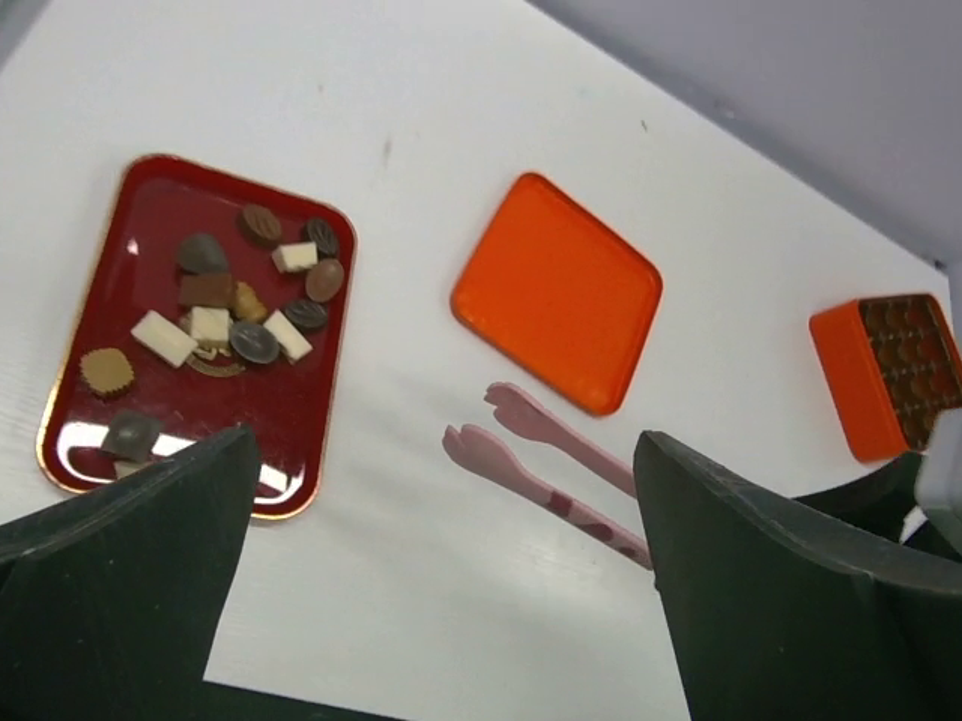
Is the dark red tray at [281, 427] on the left-hand side of the gripper? Return JSON.

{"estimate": true}

Would the gripper be moving away from the chocolate at [208, 289] if it traveled left? Return JSON.

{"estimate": false}

The direction from the chocolate at [208, 289] to the dark red tray at [281, 427] in the image: down or up? Return JSON.

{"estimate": "down"}

